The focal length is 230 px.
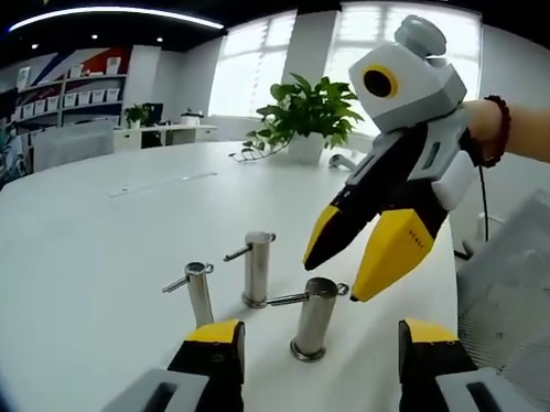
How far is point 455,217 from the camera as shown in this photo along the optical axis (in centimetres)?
182.2

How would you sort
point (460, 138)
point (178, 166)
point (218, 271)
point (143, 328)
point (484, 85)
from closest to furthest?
1. point (460, 138)
2. point (143, 328)
3. point (218, 271)
4. point (178, 166)
5. point (484, 85)

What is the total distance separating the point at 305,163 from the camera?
0.90 metres

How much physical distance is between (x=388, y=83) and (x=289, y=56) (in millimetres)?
3206

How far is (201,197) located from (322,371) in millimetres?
367

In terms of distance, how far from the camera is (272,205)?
428mm

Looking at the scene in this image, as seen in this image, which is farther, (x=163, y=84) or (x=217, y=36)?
(x=163, y=84)

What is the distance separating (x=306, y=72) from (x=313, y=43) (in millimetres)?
427

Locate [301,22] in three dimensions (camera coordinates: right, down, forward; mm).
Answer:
(213, -2525, 2458)

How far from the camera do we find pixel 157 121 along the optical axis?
3.11 meters

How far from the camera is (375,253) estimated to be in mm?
103

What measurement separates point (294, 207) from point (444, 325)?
31.6 centimetres

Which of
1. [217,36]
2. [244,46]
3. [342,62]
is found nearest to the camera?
[342,62]

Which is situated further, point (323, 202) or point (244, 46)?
point (244, 46)

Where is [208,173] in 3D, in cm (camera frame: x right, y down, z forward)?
(-17.8, -8.7, 60.2)

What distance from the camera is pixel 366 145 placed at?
227.4 centimetres

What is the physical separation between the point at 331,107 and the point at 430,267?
686mm

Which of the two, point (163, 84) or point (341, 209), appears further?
point (163, 84)

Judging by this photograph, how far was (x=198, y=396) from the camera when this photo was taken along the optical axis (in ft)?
0.17

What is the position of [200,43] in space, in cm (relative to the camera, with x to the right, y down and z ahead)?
(-179.6, -348.0, 396.5)

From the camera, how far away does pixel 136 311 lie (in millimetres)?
161

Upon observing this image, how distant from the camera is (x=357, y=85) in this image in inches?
5.85

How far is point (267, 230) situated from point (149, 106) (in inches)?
144.61
